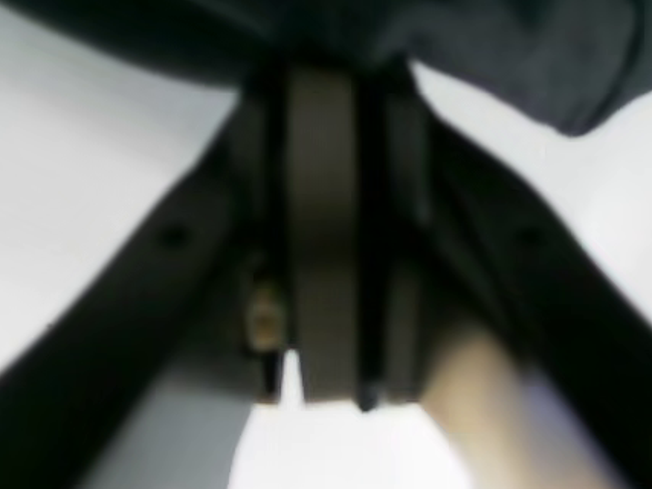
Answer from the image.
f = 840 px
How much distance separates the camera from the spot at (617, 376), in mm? 65 mm
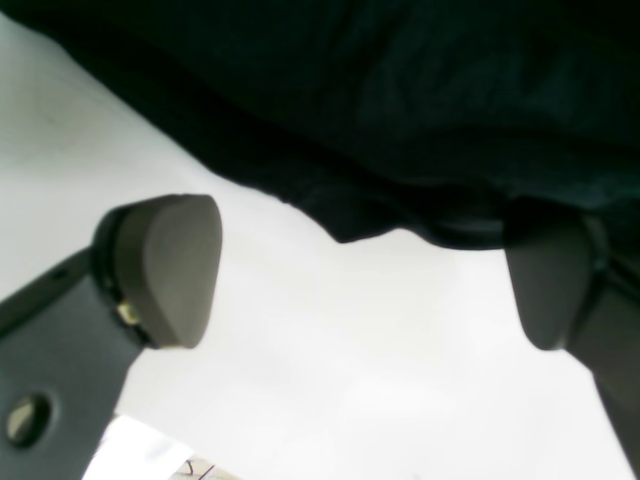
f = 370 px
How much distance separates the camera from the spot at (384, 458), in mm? 160 mm
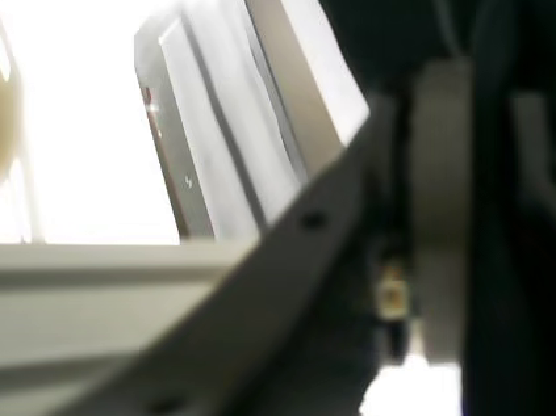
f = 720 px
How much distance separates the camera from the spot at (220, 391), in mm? 63 mm
